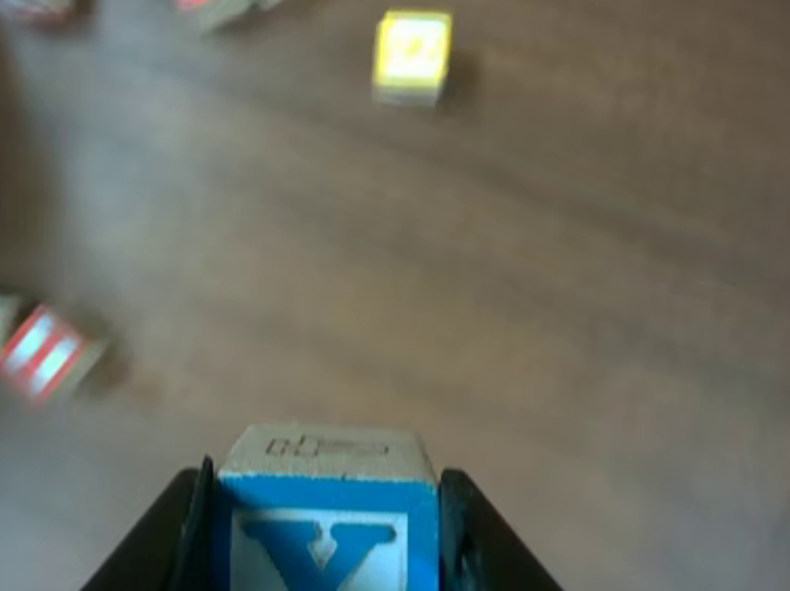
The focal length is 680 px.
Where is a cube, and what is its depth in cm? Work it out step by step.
Pixel: (327, 516)
Edges: (214, 528), (437, 528)
Span in pixels = 437 - 214 = 223 px
Physical span ≈ 2.7 cm
Distance from the camera = focal length · physical span / span in pixels = 680 · 2.7 / 223 = 8.2 cm
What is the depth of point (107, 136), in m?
0.321
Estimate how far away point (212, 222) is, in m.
0.314
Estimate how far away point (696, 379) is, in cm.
29.5
